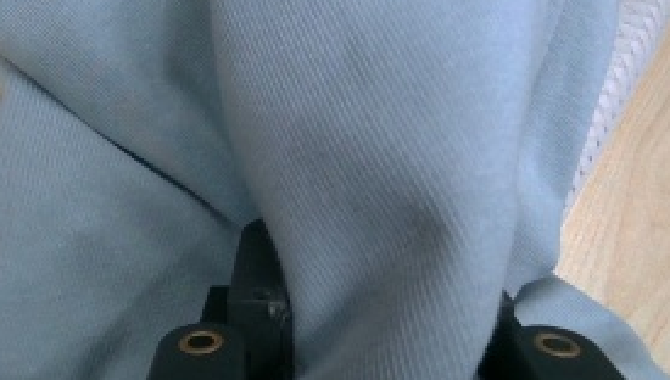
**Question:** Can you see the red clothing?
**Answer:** No

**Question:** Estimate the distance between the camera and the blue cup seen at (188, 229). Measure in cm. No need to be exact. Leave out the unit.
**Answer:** Can't see any blue cup

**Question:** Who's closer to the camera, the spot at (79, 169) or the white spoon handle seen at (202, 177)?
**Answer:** No white spoon handle in view

